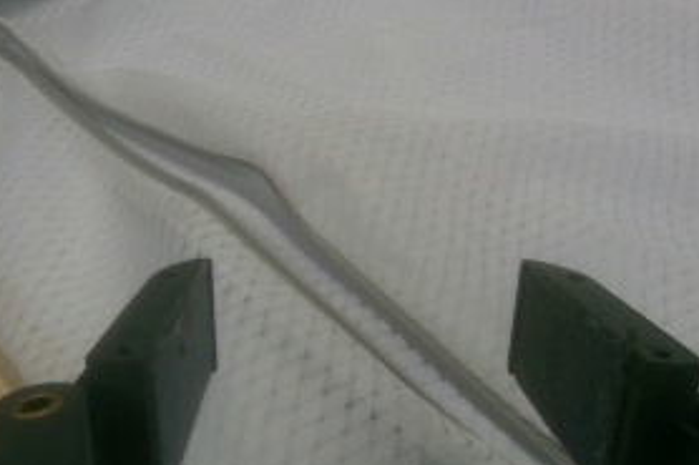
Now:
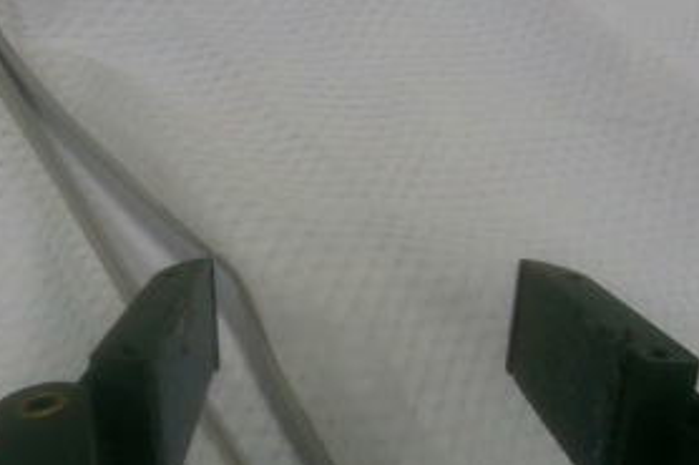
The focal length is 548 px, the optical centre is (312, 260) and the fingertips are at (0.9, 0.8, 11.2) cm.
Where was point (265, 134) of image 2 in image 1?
[262, 89]
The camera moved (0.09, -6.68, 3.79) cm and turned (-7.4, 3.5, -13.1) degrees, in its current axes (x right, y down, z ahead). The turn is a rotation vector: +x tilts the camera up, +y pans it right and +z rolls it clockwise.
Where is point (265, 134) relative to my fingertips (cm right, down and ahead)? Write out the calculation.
Match in image 1: (262, 89)
Lens distortion: small
Without the rotation = (262, 89) rotated by (7.4, -3.5, 13.1) degrees = (276, -4)
Parallax in y = -4 - 134 = -138 px
Pixels from centre = -4 - 260 = -264 px
Depth = (focal length · move down - pixels from centre · move ahead) / parallax = (548 · (-6.68) - (-264) · 3.79) / (-138) = (-3660.64 - (-1000.56)) / (-138) = -2660.08 / (-138) = 19.3 cm
Right of the camera = (x - centre x) · depth / focal length = (265 - 312) · 19.3 / 548 = -1.7 cm
Down from the camera = (y - centre y) · depth / focal length = (134 - 260) · 19.3 / 548 = -4.4 cm
From the fingertips = (right, down, depth) - fingertips = (-1.7, -4.4, 19.3) - (0.9, 0.8, 11.2) = (-2.6, -5.2, 8.1) cm
Would closing now pinch that exact spot? no
